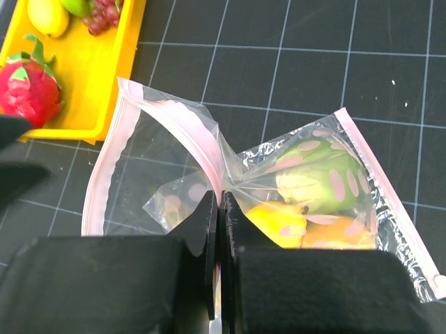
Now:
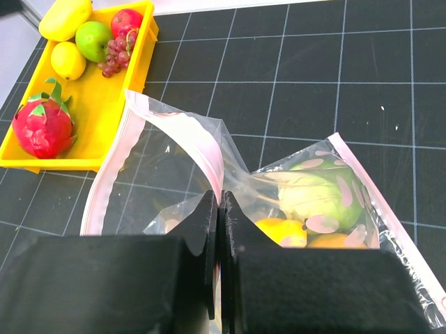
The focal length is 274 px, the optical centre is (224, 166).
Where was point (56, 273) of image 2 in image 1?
on the gripper
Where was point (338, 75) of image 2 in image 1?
[348, 43]
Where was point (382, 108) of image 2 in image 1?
[393, 82]
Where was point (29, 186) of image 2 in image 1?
[17, 155]
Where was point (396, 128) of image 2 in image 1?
[406, 105]
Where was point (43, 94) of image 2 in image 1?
[23, 53]
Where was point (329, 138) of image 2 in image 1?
[335, 113]
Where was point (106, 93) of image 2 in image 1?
[95, 54]
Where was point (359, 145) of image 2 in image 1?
[366, 121]
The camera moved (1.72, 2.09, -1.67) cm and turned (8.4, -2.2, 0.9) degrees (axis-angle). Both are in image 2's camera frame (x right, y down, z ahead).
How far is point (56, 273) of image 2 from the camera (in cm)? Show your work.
Same point in image 1: it moves with the camera, so can't triangulate
Depth by eye ≈ 3.2 cm
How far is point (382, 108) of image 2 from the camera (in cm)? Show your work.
Same point in image 1: (393, 82)
Lens distortion: small
With the camera's turn undone = (393, 82) rotated by (-8.4, 2.2, -0.9) degrees = (401, 120)
Parallax in x = 401 − 382 = 19 px
Pixels from centre = 401 − 224 = 177 px
Depth = (focal length × move right − pixels from centre × move ahead) / parallax = (274 × 1.72 − 177 × (-1.67)) / 19 = (471.28 − (-295.59)) / 19 = 766.87 / 19 = 40.4 cm
